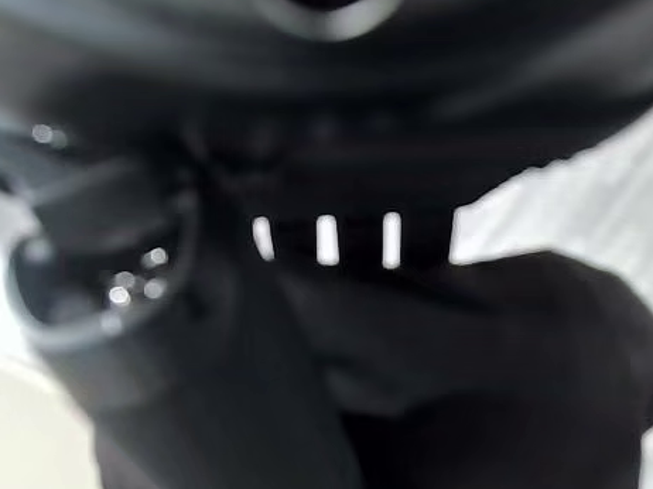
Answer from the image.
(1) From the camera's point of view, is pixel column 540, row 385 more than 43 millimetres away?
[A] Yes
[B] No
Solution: [A] Yes
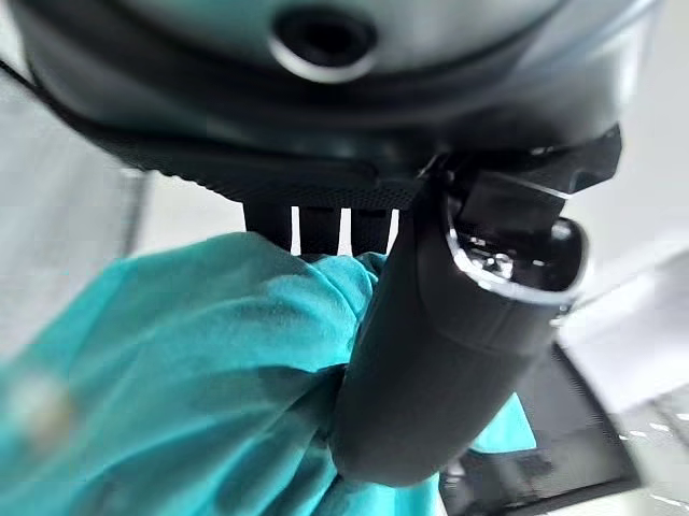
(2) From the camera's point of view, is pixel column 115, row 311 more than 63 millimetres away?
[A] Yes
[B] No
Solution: [A] Yes
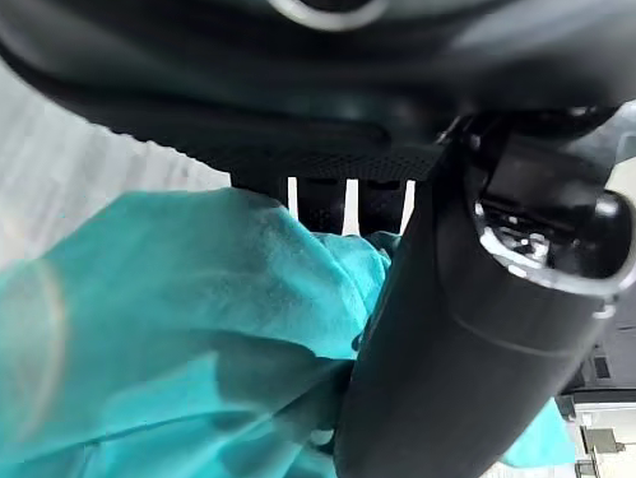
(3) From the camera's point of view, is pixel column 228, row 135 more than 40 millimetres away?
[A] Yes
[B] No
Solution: [A] Yes
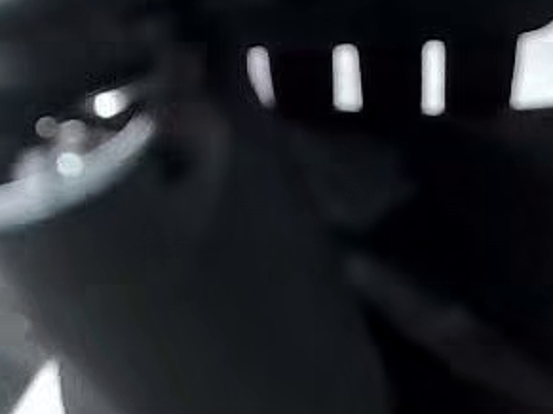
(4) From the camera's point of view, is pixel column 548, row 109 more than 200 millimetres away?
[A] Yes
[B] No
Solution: [B] No
